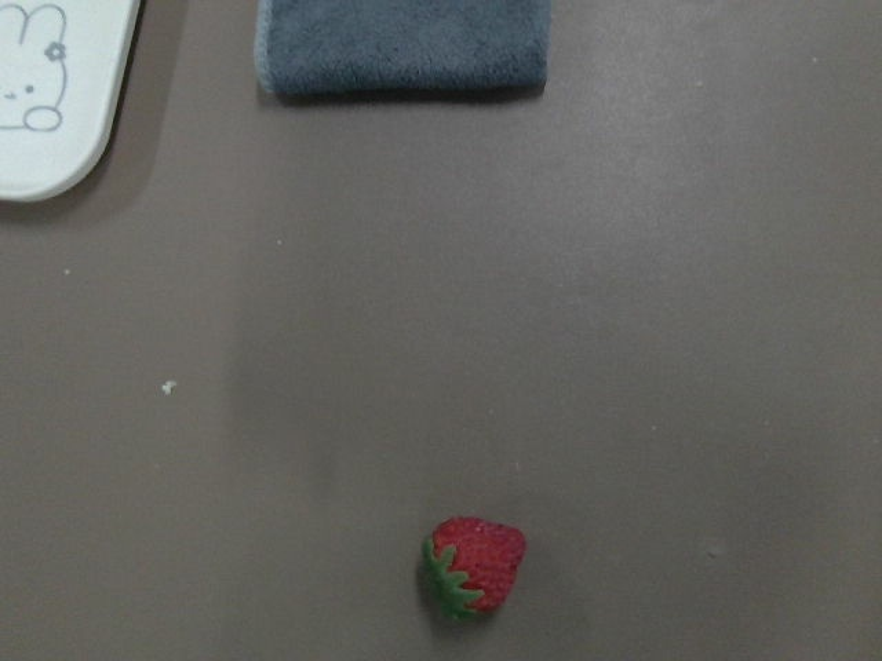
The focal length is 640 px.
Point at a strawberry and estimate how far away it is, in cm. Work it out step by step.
Pixel: (473, 554)
Endpoints: (455, 617), (481, 520)
Apparent span = √((481 − 455)² + (617 − 520)²) = 100 px
True span ≈ 3.2 cm
Distance = focal length × true span / apparent span = 640 × 3.2 / 100 = 20.5 cm
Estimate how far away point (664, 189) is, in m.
0.251
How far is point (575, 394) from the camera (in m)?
0.240
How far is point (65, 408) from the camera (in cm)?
26.0
